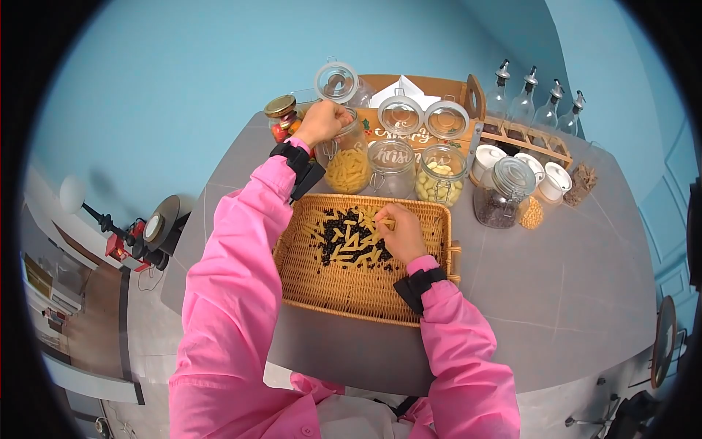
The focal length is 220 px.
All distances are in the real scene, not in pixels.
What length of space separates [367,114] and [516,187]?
343 mm

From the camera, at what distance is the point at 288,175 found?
28.6 centimetres

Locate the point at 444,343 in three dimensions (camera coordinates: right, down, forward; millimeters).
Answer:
(111, 153, 272)

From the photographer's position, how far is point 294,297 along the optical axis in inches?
17.16

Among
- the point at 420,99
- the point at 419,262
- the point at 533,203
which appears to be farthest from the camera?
the point at 420,99

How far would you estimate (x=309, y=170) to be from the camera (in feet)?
1.097

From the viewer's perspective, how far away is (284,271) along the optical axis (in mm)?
468

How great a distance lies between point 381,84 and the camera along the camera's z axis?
530 millimetres

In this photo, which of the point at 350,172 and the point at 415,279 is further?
the point at 350,172

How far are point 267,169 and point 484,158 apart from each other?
47.1 cm

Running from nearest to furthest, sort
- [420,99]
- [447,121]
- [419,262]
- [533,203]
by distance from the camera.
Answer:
[419,262] < [447,121] < [533,203] < [420,99]

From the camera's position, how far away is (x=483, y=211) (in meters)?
0.461

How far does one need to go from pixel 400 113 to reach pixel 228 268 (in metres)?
0.416

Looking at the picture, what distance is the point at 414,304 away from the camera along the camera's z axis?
0.362 meters

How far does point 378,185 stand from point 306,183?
15.0 centimetres

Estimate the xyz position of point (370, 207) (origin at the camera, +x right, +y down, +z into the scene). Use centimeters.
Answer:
(1.3, -5.9, 48.6)

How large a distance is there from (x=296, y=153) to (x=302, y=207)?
0.254 meters

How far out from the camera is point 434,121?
1.349ft

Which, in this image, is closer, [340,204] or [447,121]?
[447,121]

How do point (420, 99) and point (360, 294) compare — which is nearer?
point (360, 294)

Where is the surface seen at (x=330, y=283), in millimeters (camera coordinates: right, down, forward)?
(-69, 100, 445)

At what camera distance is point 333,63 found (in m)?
0.360

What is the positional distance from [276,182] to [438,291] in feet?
0.907
